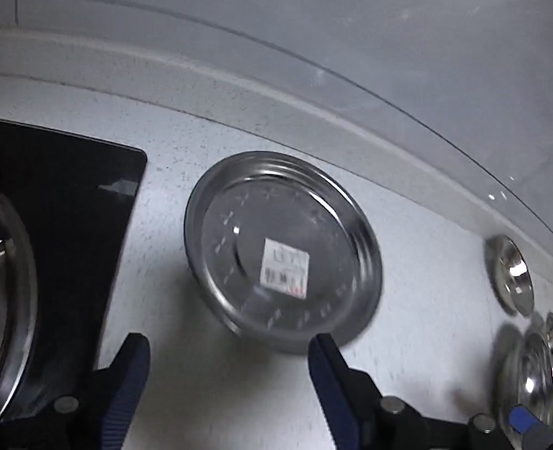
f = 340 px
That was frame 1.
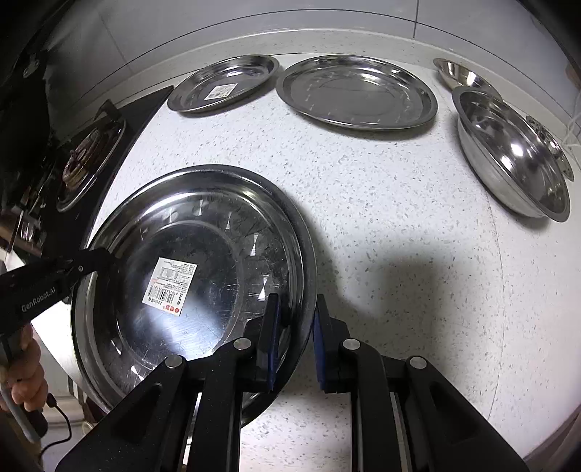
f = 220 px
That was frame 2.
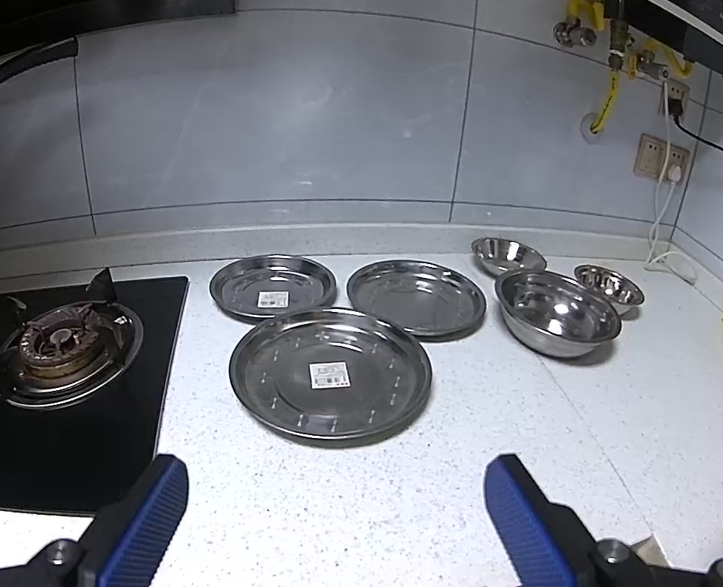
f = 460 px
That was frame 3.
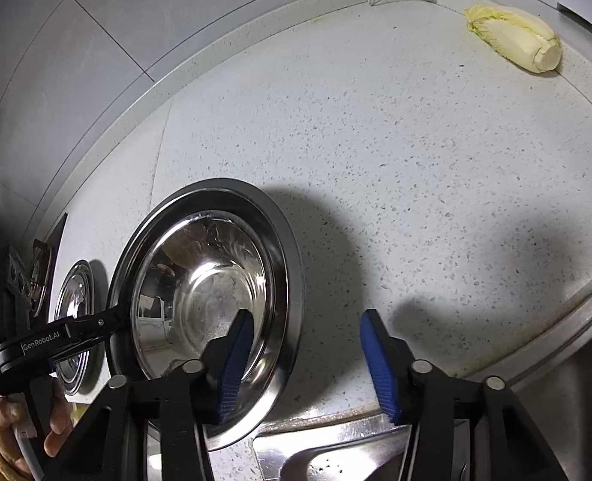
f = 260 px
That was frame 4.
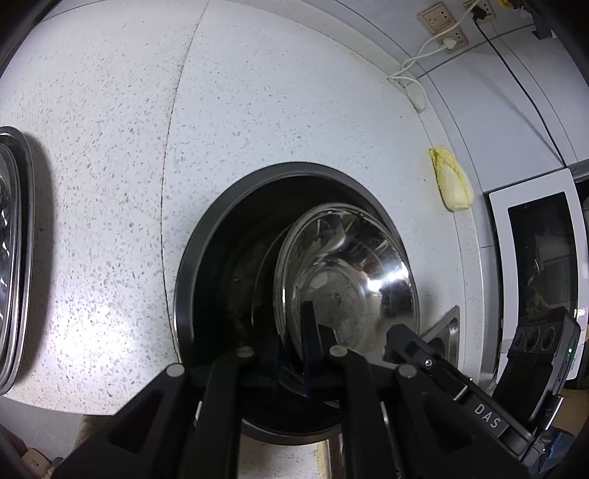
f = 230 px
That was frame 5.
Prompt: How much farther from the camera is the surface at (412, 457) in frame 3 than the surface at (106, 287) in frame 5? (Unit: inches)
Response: 10.9

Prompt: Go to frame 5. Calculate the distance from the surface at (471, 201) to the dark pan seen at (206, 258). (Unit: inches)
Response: 19.8

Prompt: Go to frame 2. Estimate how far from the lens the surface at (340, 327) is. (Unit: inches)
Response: 3.5

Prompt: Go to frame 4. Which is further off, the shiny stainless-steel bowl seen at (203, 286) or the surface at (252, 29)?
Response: surface at (252, 29)

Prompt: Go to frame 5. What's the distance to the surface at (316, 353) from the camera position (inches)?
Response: 3.1

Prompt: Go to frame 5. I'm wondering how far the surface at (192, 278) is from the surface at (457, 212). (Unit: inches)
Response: 22.1

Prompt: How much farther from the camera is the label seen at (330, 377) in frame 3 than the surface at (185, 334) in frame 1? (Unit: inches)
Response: 10.6

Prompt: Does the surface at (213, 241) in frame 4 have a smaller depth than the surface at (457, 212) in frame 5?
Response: yes

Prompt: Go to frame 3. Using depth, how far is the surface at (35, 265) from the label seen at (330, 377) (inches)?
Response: 21.2

